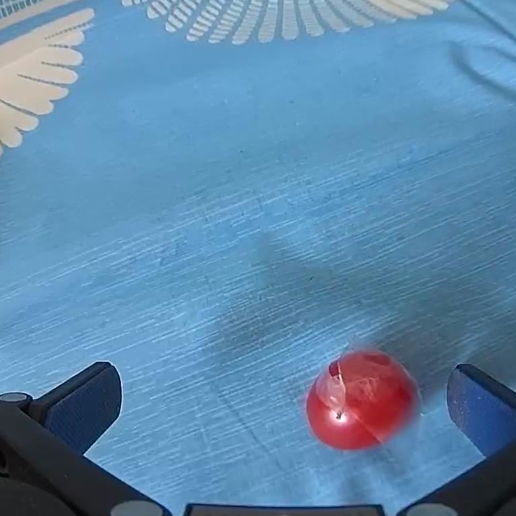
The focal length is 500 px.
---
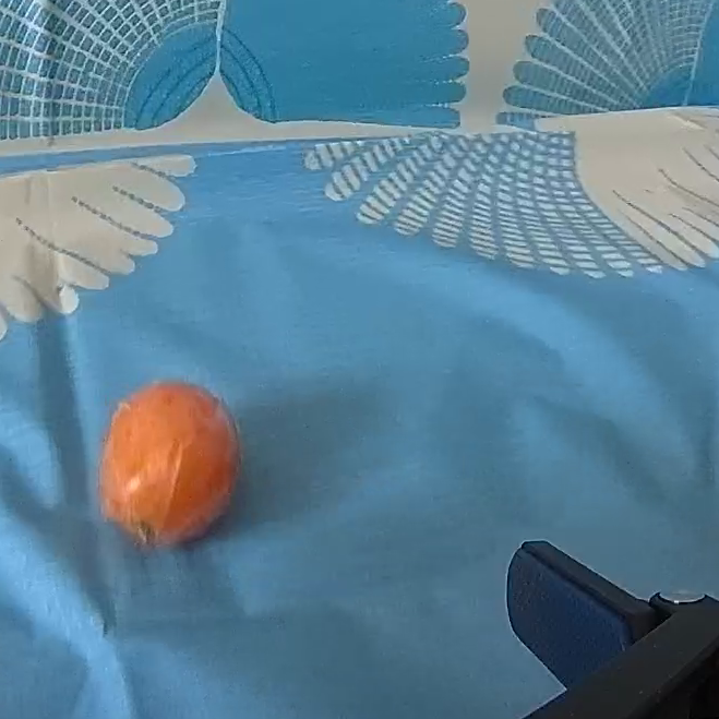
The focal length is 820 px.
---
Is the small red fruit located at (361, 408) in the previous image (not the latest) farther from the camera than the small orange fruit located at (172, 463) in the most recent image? no
